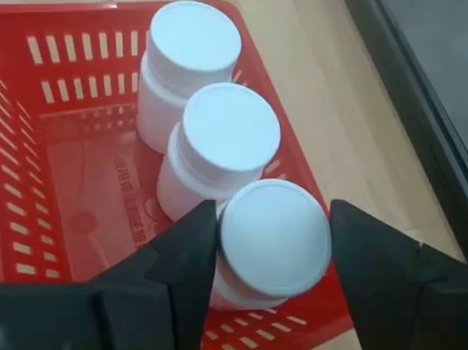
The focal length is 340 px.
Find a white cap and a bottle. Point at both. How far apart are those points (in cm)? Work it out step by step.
White cap: at (276, 234), depth ≈ 9.7 cm
Bottle: at (224, 137), depth ≈ 11.7 cm
Offset across the image ≈ 3.3 cm
Depth offset = 11.7 - 9.7 = 2.0 cm
Straight-line distance = √(offset across the image² + depth offset²) = √(3.3² + 2.0²) = 3.9 cm
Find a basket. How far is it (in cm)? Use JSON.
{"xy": [65, 164], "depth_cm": 16.6}
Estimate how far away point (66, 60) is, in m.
0.157
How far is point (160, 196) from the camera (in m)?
0.159
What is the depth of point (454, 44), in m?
1.750
